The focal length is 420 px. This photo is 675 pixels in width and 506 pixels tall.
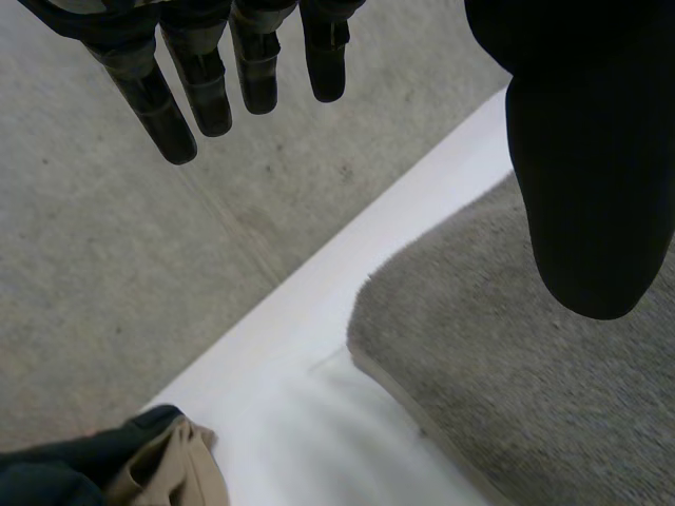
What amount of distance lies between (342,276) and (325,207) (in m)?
0.20

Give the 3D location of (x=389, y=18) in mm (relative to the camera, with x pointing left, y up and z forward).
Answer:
(-93, 432, 745)

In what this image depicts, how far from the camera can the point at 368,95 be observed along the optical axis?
72.8cm

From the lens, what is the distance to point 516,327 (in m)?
0.23

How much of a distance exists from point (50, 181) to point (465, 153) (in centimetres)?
58.3

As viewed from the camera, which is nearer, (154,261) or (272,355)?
(272,355)

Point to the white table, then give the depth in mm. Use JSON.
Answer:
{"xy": [317, 359], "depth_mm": 375}

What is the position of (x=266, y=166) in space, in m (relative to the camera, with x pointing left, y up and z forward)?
(0.111, 0.140, 0.639)

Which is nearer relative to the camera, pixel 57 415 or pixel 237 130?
pixel 57 415

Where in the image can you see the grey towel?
(506, 390)

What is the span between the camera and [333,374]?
1.117ft

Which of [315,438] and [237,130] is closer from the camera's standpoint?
[315,438]

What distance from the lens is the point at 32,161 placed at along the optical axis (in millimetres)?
490

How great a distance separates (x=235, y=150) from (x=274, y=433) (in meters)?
0.43

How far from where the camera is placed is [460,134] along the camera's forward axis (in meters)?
0.77

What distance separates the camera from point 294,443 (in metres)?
0.29

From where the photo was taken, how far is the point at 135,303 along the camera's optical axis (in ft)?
1.80

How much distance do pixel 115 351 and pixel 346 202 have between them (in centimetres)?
41.1

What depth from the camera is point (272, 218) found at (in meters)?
0.65
